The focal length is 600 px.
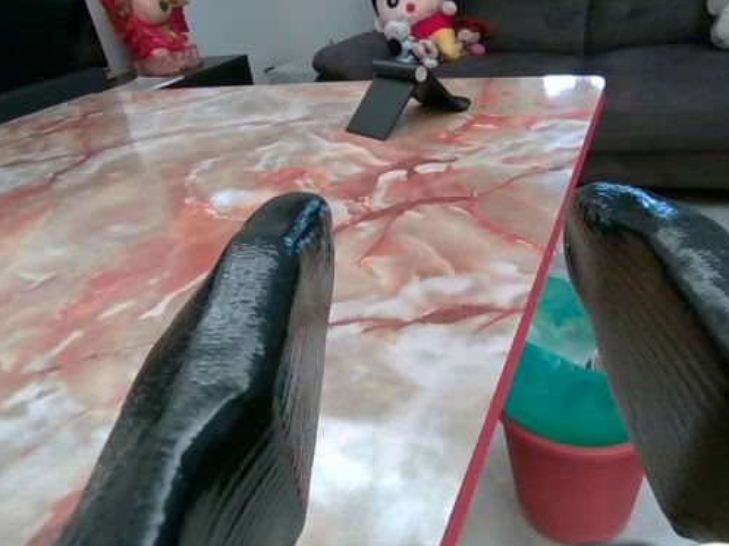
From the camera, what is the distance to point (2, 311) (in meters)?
0.392

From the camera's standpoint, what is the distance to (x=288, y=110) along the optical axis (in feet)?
2.395

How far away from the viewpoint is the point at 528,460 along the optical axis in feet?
2.782

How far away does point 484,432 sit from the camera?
0.246 meters

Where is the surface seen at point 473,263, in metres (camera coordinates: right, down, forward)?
(0.064, -0.006, 0.354)

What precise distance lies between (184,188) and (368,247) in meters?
0.229

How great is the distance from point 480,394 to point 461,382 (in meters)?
0.012

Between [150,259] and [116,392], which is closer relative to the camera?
[116,392]

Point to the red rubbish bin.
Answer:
[572,451]

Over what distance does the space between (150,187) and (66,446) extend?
1.094 ft

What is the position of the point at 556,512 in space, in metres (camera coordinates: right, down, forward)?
(0.285, 0.356, 0.885)

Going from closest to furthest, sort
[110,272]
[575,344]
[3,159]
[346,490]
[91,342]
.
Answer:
[346,490], [91,342], [110,272], [3,159], [575,344]

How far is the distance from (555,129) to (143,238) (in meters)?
0.365

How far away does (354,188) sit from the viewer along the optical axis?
18.92 inches

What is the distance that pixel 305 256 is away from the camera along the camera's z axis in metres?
0.074

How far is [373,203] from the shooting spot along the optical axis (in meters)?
0.452

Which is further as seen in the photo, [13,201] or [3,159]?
[3,159]

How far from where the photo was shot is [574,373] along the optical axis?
79.8cm
